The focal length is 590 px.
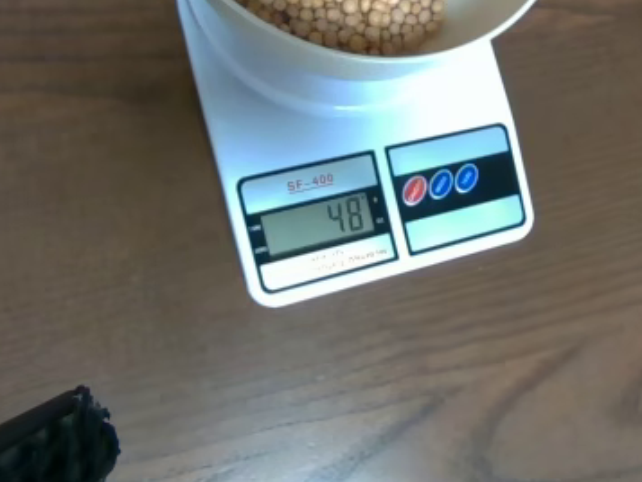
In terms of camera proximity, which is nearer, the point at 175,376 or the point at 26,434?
the point at 26,434

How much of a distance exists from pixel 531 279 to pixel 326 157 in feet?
0.432

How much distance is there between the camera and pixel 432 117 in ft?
0.948

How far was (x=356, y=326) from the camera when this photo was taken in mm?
295

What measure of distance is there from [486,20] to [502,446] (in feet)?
0.693

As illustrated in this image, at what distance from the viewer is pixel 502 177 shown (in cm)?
29.4

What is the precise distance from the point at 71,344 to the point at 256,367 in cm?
8.2

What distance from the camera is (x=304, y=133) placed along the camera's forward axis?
0.279 meters

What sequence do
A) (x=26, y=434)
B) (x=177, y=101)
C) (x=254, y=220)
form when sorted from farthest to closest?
(x=177, y=101) > (x=254, y=220) > (x=26, y=434)

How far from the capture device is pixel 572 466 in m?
0.301

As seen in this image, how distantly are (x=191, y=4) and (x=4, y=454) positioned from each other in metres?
0.231

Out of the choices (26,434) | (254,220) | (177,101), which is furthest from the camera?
(177,101)

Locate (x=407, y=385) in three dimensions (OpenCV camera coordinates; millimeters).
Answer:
(45, 73, 295)

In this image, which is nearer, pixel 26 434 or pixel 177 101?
pixel 26 434

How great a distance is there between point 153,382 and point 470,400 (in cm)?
15.6

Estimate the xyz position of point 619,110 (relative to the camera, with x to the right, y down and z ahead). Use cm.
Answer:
(18.0, -7.9, 33.0)

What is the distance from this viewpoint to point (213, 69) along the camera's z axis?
0.274 metres

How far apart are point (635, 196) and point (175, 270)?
0.259m

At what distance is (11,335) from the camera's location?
0.274 m

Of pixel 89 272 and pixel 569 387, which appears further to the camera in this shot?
pixel 569 387

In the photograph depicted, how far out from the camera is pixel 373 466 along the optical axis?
28.9cm

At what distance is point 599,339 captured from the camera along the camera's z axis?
311 millimetres

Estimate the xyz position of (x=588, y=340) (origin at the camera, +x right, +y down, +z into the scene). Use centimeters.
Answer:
(15.0, 5.6, 31.1)
